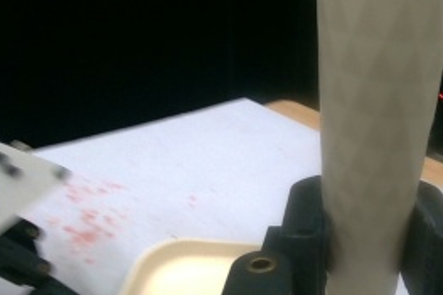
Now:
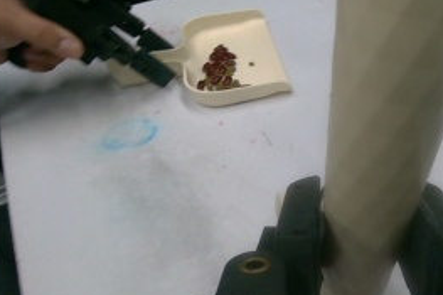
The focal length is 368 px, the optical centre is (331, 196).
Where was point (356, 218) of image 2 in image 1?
moved
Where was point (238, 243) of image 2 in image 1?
out of view
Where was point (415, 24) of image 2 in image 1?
moved
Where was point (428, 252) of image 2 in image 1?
on the gripper
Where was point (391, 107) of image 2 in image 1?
moved
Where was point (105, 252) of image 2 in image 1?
out of view
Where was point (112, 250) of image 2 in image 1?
out of view
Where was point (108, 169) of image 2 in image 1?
out of view
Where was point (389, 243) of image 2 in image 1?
on the gripper
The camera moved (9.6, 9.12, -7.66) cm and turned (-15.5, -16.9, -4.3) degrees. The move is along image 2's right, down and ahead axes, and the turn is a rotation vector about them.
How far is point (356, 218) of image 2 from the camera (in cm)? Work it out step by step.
Match in image 1: it moved, so can't triangulate
Depth by eye ~ 8.4 cm
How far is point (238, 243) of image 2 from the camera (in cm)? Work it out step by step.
Match in image 1: out of view, so can't triangulate
Depth by eye ~ 26.2 cm
